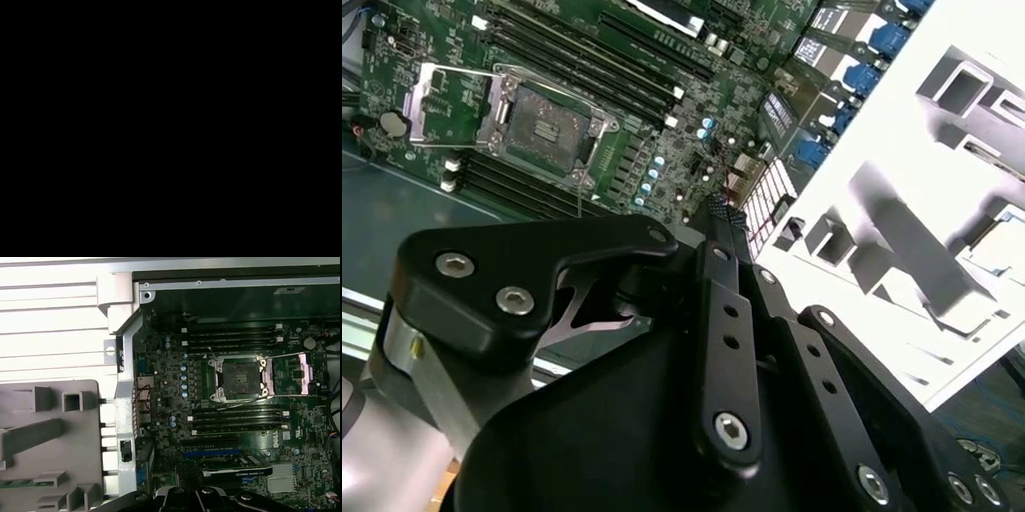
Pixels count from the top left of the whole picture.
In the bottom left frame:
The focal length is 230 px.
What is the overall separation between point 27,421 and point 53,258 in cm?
27.7

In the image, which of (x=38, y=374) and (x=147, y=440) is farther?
(x=38, y=374)

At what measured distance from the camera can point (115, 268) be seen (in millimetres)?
390

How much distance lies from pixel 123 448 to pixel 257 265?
1.232 ft

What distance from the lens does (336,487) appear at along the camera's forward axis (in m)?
0.356

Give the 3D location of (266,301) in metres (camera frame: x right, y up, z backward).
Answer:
(0.118, 0.101, -0.275)

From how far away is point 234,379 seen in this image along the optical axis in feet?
1.180

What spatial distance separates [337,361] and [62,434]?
1.553ft

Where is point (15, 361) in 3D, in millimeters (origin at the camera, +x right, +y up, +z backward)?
(-258, 39, -385)

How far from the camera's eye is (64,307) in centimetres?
38.8

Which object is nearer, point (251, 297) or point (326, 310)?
point (251, 297)

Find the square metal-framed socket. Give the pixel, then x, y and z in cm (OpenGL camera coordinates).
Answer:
(240,378), at (11.2, 0.9, -36.0)

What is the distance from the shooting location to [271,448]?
35.9cm

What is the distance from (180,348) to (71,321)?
19.1cm

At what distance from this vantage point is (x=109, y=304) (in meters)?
0.218

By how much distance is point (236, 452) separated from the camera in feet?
1.147

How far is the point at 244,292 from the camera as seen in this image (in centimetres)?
23.3

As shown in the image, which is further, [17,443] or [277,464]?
[277,464]
